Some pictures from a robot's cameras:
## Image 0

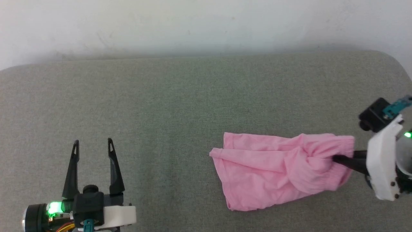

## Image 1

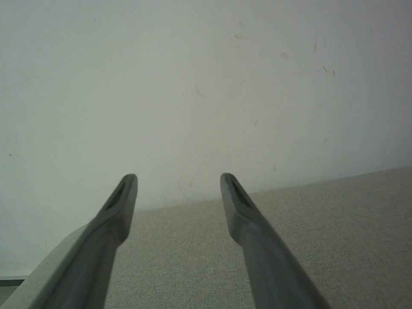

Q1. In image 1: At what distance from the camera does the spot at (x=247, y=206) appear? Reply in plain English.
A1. The estimated depth of the spot at (x=247, y=206) from the camera is 0.081 m.

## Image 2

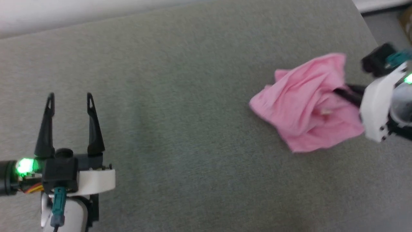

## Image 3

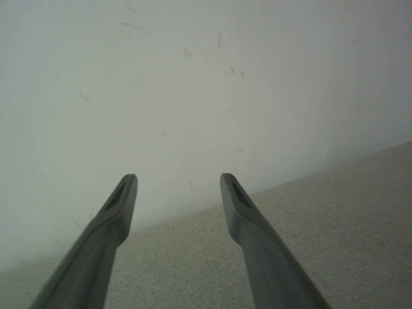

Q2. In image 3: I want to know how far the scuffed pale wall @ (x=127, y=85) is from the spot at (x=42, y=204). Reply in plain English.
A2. As the crow flies, the scuffed pale wall @ (x=127, y=85) to the spot at (x=42, y=204) is 0.258 m.

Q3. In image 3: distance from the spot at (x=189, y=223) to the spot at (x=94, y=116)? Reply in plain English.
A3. A straight line from the spot at (x=189, y=223) to the spot at (x=94, y=116) would be 0.231 m long.

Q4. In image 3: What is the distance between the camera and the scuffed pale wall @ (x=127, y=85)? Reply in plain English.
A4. The camera sees the scuffed pale wall @ (x=127, y=85) at a depth of 0.324 m.

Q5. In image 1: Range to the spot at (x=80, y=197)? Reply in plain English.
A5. The range from the camera to the spot at (x=80, y=197) is 0.564 m.

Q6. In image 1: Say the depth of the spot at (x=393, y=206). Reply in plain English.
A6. As far as I can tell, the spot at (x=393, y=206) is 0.312 m from the camera.

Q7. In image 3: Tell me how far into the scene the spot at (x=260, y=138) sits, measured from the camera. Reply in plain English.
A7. The range from the camera to the spot at (x=260, y=138) is 0.432 m.

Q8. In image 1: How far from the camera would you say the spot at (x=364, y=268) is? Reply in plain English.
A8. The distance between the lens and the spot at (x=364, y=268) is 0.233 m.

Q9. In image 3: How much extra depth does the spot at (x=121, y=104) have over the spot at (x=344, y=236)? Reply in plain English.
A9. The spot at (x=121, y=104) sits deeper in the scene than the spot at (x=344, y=236), by 0.084 m.

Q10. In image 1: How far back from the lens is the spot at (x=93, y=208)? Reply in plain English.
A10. Seen from the camera, the spot at (x=93, y=208) lies at a depth of 0.576 m.

